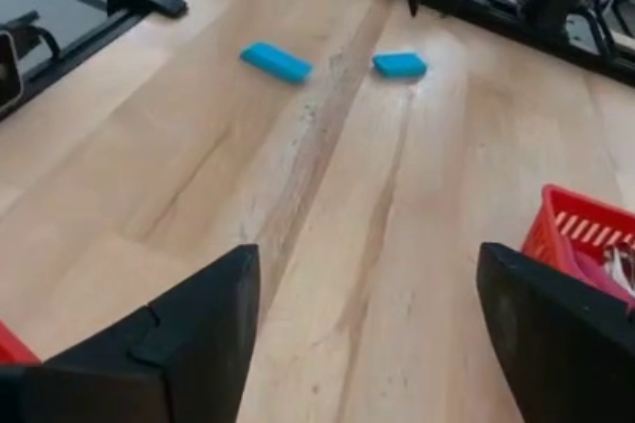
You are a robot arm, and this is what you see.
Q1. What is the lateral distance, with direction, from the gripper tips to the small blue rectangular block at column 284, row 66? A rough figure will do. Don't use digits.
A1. left by four centimetres

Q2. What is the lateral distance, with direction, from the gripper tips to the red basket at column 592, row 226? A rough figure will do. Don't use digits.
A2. right by fifteen centimetres

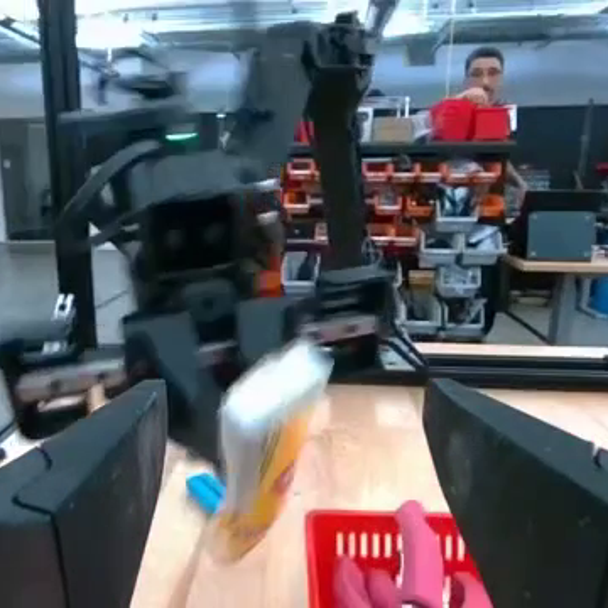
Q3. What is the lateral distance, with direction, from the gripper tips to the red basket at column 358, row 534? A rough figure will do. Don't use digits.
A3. right by six centimetres

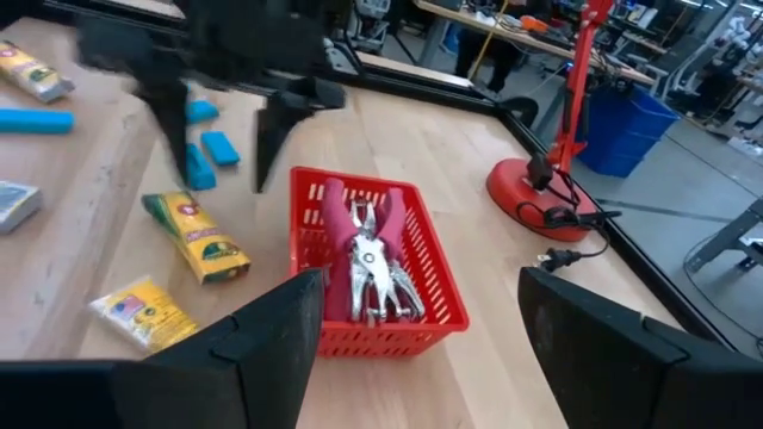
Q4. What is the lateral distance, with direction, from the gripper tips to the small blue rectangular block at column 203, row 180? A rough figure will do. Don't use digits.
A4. left by seventeen centimetres

